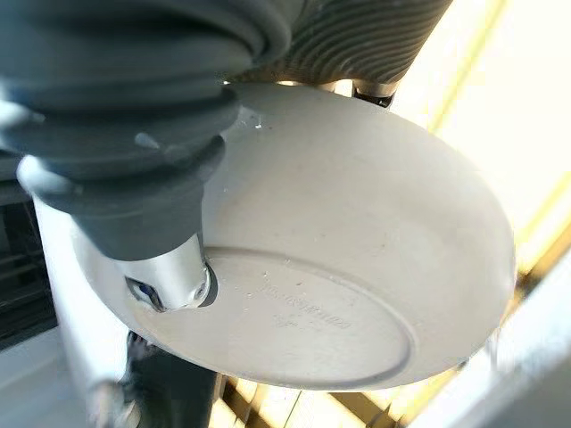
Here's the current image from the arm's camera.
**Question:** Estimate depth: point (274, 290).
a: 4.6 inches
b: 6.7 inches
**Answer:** a

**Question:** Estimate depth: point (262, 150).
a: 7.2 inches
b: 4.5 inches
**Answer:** b

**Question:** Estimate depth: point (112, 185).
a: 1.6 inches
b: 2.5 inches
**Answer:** b

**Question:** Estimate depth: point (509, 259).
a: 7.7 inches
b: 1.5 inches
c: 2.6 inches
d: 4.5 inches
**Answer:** d

